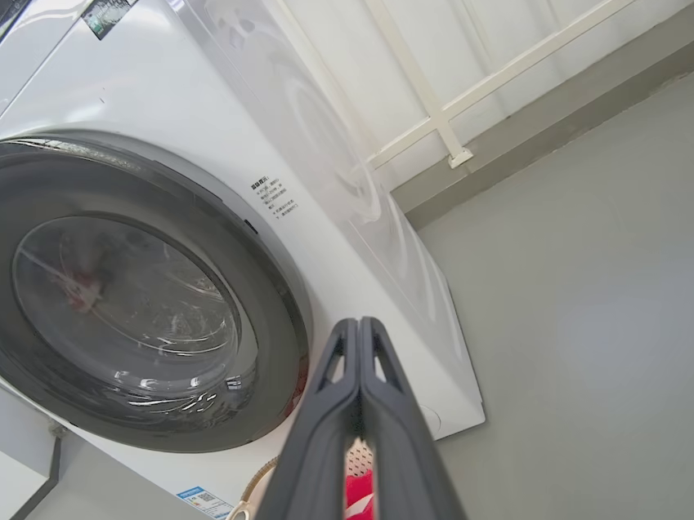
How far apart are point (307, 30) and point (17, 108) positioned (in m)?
0.86

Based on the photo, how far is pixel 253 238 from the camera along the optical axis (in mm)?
400

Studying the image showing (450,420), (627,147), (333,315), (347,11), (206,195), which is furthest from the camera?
(347,11)

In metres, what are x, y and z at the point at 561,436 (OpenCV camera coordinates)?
(0.279, 0.230, 0.519)

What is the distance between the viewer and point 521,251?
2.787ft

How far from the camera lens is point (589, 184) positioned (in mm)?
872

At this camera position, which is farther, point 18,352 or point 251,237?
point 18,352

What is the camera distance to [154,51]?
350 mm

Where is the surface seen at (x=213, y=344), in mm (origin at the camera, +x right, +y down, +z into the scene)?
(-193, 121, 573)

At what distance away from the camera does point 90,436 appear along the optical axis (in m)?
0.63

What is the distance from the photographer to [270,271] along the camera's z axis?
40.8 centimetres

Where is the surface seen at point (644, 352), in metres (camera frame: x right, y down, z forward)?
(0.397, 0.124, 0.532)

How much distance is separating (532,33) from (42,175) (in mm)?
1196

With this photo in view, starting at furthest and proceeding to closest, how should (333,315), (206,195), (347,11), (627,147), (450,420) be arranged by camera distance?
(347,11)
(627,147)
(450,420)
(333,315)
(206,195)

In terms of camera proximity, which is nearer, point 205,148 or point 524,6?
point 205,148

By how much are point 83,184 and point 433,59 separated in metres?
1.02

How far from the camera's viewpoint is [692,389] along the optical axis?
1.514 ft

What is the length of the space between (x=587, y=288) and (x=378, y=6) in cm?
81.5

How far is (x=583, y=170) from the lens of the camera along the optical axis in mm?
928

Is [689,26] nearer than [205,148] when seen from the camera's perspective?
No

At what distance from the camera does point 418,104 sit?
116.3 cm

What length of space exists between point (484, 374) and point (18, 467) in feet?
5.30

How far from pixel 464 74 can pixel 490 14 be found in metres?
0.16
